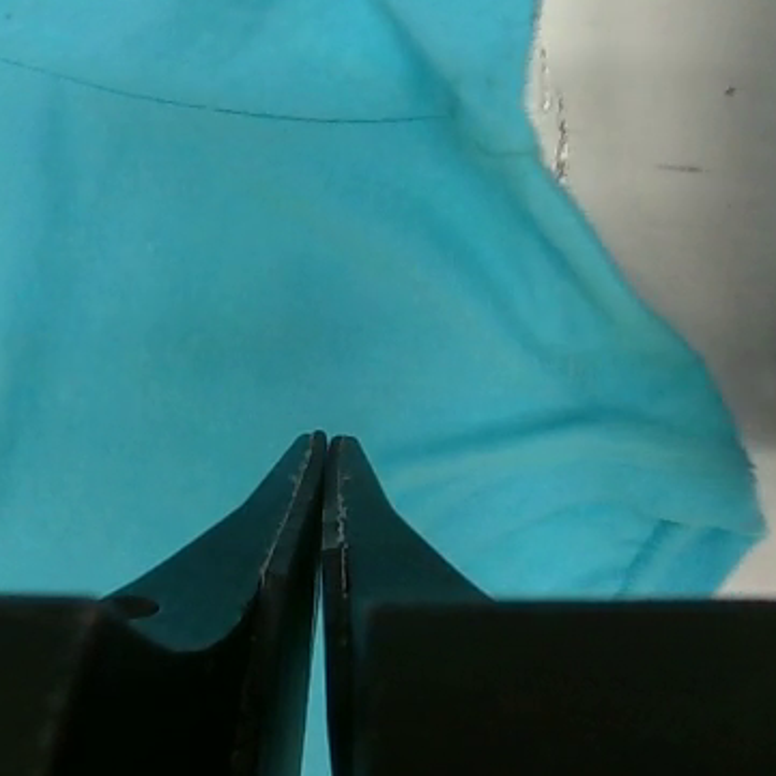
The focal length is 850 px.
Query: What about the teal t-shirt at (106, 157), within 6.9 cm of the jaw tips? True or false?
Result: False.
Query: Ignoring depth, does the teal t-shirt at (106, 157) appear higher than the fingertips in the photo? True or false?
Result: True.
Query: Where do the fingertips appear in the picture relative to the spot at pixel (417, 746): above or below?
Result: Above.
